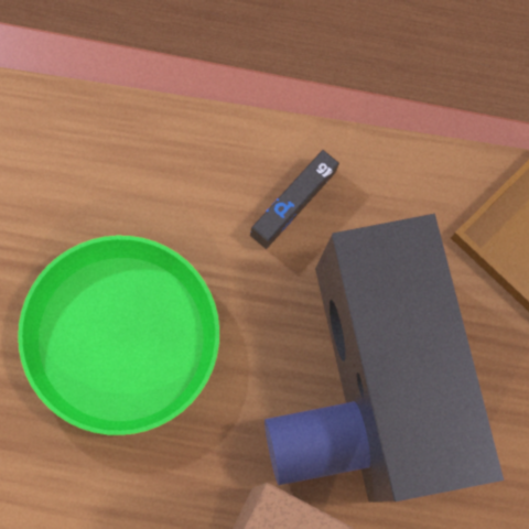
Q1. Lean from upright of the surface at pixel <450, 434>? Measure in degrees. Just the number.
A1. 90

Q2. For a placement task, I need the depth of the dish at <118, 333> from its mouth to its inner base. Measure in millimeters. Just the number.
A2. 15

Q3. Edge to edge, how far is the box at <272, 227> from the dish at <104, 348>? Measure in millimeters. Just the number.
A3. 34

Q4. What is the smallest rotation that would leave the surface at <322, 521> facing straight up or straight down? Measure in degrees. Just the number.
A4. 1

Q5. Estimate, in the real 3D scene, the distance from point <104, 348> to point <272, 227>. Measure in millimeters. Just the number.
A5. 101

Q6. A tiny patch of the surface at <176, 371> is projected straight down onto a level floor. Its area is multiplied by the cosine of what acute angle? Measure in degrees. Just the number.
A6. 0

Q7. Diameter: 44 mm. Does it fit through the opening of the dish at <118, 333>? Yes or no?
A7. yes

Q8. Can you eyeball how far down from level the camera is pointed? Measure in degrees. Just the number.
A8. 77

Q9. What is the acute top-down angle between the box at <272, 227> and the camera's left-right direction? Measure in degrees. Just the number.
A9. 49

